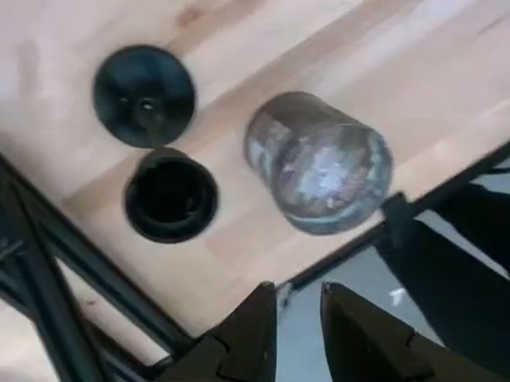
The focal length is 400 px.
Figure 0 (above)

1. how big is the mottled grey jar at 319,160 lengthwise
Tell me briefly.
Around 0.113 m long.
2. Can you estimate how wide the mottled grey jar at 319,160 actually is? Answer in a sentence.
It measures about 0.070 m.
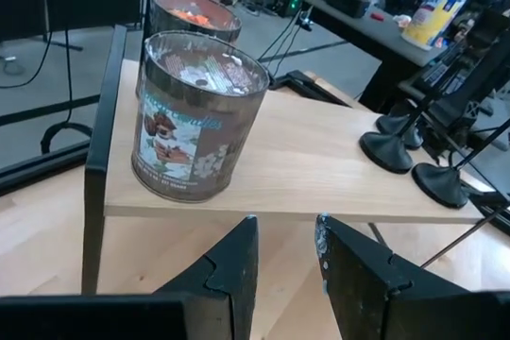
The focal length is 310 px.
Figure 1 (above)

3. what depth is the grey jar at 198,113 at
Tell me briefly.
Somewhere near 0.165 m.
